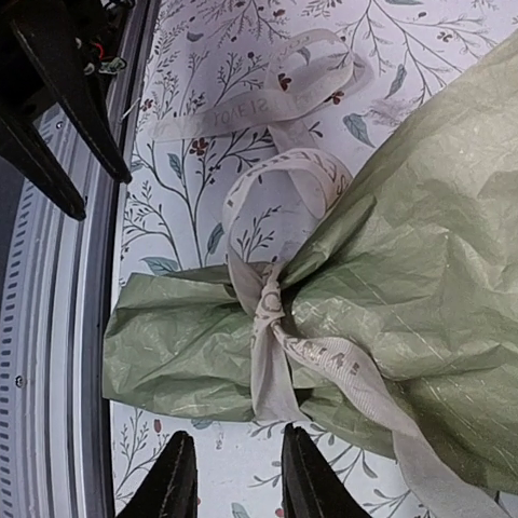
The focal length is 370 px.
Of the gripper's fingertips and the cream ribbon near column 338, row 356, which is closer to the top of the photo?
The cream ribbon near column 338, row 356 is nearer the top of the photo than the gripper's fingertips.

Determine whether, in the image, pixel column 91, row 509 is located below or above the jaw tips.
In the image, pixel column 91, row 509 is below the jaw tips.

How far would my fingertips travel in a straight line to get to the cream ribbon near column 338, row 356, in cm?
The cream ribbon near column 338, row 356 is 4.9 cm away.

